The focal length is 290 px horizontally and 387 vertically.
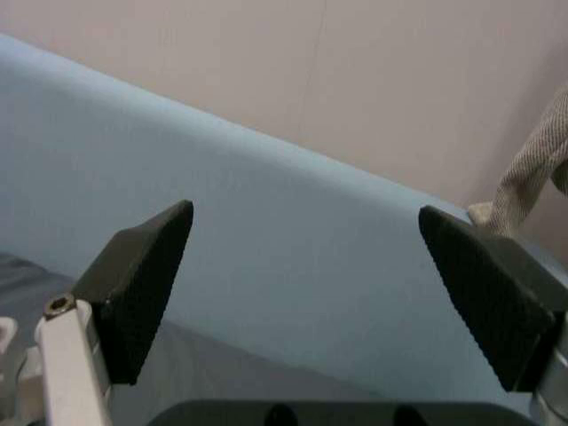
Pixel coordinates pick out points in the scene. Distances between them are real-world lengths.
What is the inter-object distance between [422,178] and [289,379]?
526 mm

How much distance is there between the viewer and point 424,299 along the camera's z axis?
668 millimetres

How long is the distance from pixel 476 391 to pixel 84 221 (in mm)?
986

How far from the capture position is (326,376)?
28.57 inches

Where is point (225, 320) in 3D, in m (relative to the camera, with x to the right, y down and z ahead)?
(-0.136, 0.197, 0.711)

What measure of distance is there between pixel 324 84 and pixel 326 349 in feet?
1.63

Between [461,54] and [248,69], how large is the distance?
1.732 ft

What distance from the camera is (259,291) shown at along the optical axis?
687 millimetres

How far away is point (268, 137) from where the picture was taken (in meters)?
0.65

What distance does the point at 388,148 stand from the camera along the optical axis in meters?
0.76

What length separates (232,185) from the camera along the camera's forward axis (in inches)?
25.09

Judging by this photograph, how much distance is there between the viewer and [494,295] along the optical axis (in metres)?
0.09

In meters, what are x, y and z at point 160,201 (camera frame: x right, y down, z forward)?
(-0.274, -0.022, 0.648)

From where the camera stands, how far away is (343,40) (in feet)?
2.29

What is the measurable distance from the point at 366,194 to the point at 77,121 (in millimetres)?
652

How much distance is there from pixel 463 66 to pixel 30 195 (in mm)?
1060

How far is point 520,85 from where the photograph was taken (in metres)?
0.70

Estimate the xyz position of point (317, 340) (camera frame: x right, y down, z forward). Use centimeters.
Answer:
(9.0, 23.2, 70.4)
